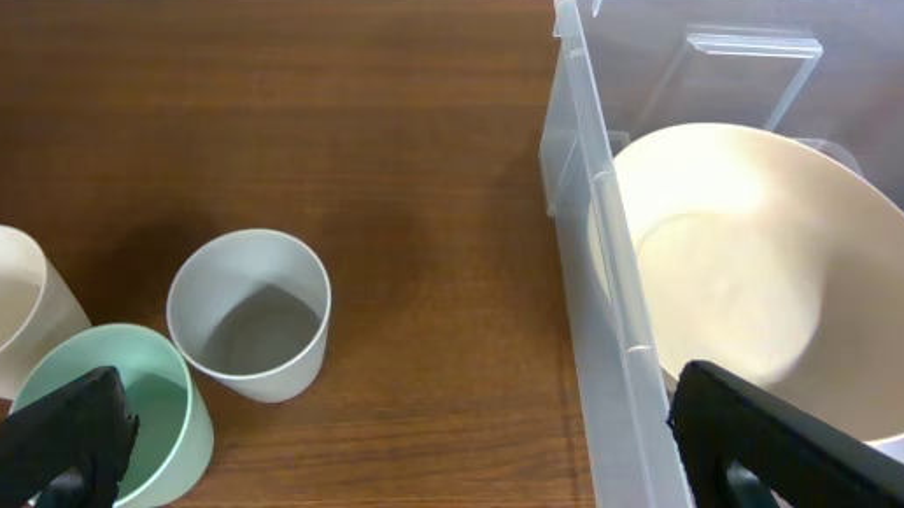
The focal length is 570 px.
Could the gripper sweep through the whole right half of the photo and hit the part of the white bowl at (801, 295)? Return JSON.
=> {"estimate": "yes"}
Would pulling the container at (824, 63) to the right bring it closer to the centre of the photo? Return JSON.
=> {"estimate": "no"}
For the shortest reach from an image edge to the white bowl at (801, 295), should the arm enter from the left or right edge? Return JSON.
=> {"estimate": "right"}
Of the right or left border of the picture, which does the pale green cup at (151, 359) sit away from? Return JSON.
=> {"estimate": "right"}
